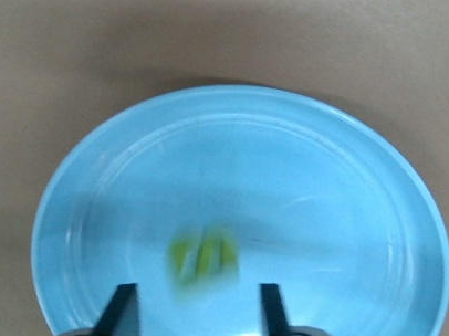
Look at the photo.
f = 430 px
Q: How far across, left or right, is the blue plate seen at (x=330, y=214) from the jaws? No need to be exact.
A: 6 cm to the right
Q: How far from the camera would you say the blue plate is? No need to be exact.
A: 21 cm
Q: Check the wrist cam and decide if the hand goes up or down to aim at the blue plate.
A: up
